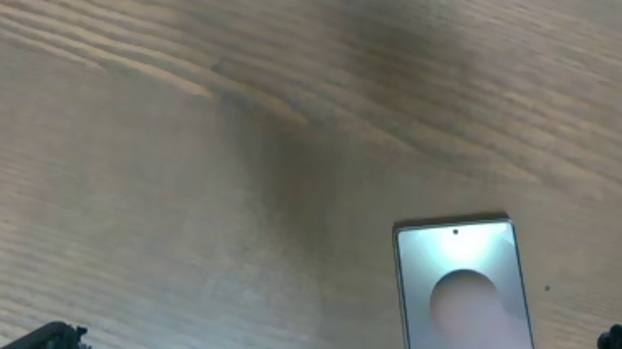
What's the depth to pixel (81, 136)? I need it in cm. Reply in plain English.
It's roughly 34.5 centimeters from the lens.

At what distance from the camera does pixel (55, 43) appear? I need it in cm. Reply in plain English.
Somewhere near 36.0 centimeters.

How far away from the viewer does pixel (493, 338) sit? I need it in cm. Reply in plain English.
Its depth is about 31.5 centimeters.

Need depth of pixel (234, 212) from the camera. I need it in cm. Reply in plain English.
Approximately 33.6 centimeters.

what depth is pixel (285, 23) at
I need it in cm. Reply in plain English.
Looks like 37.2 centimeters.

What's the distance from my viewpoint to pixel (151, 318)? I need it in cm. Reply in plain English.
The depth is 31.9 centimeters.

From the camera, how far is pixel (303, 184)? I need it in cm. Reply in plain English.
It's 34.3 centimeters away.

